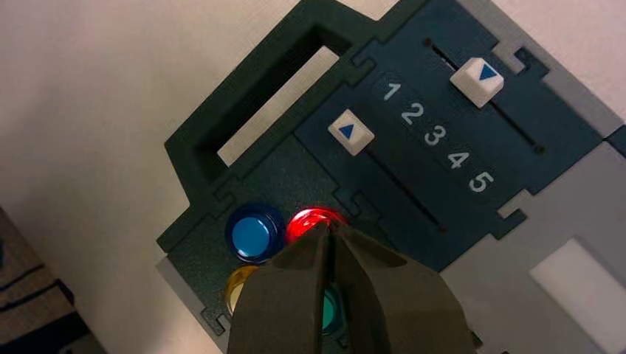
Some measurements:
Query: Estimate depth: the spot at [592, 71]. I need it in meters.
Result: Estimated at 0.207 meters.
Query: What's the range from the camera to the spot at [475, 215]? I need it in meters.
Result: Depth: 0.144 meters.
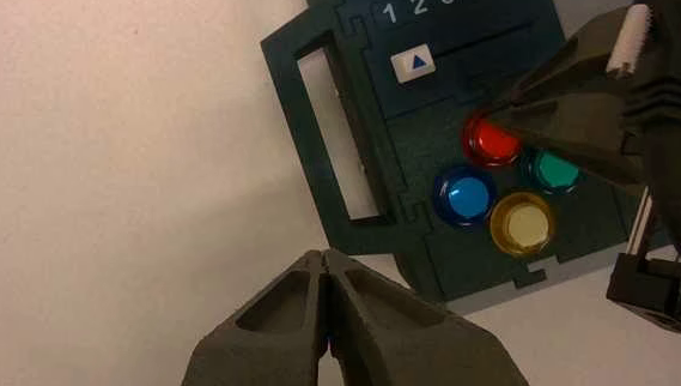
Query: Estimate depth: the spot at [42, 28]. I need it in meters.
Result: Estimated at 0.325 meters.
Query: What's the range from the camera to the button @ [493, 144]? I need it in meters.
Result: Depth: 0.263 meters.
